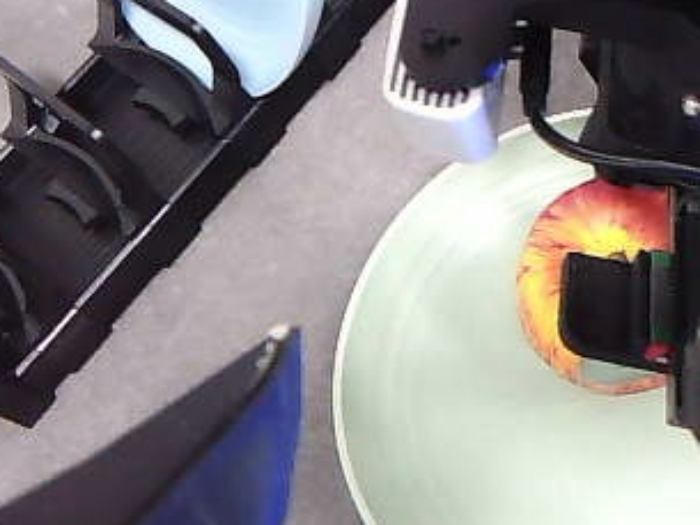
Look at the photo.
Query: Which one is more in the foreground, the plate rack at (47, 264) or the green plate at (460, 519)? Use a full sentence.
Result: Of the plate rack at (47, 264) and the green plate at (460, 519), the one in front from the camera's view is the green plate.
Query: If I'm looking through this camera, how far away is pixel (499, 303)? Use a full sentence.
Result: Relative to the camera, pixel (499, 303) sits at a depth of 41.5cm.
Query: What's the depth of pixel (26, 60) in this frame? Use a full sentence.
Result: Pixel (26, 60) lies at roughly 59.9cm from the camera.
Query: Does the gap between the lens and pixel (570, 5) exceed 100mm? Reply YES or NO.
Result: YES.
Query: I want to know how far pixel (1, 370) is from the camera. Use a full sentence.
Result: The z-distance from the camera to pixel (1, 370) is 47.1cm.
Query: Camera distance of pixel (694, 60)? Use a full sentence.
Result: The distance between the lens and pixel (694, 60) is 21.2cm.
